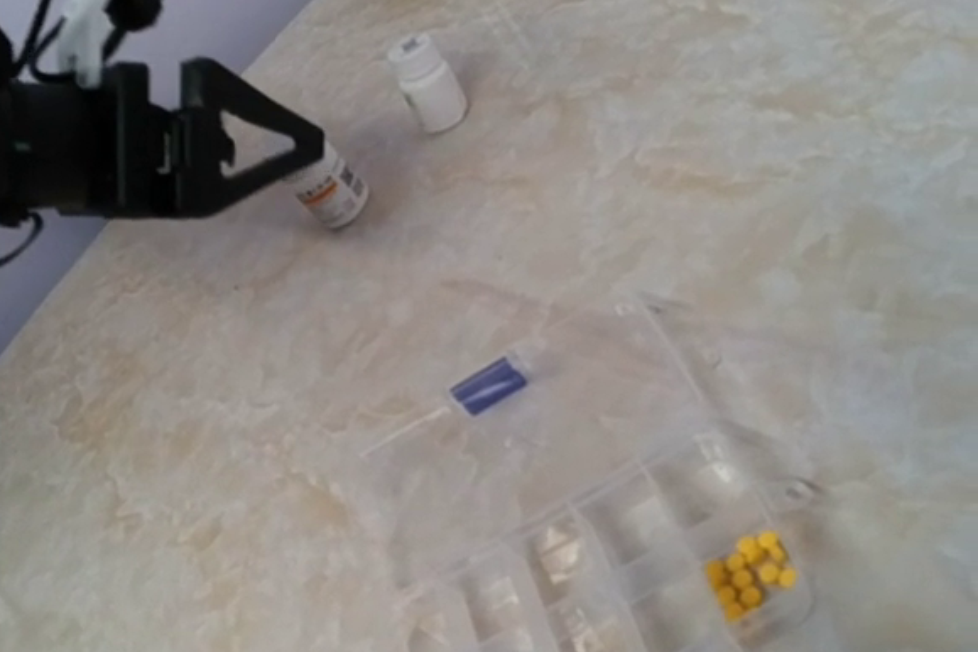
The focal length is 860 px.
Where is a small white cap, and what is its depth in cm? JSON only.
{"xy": [412, 58], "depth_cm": 43.8}
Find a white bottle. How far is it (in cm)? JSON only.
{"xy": [431, 88], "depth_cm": 44.9}
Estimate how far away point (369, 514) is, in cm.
33.1
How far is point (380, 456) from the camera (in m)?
0.347
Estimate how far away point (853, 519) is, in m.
0.227
